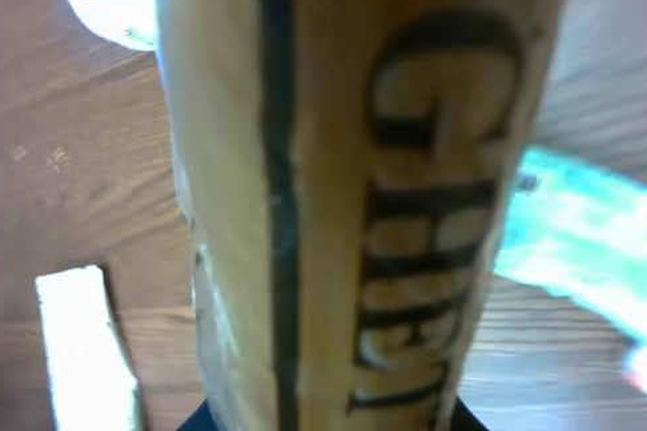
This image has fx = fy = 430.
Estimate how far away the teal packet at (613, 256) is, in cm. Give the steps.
Real size ≈ 8.0 cm
Endpoints: (596, 311), (636, 183)
Size in pixels = √((636 − 596)² + (311 − 183)²) = 134 px
Distance from the camera = focal length × real size / size in pixels = 430 × 8.0 / 134 = 25.7 cm
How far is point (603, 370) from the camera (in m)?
0.263
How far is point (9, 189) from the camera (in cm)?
42.9
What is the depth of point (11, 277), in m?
0.449
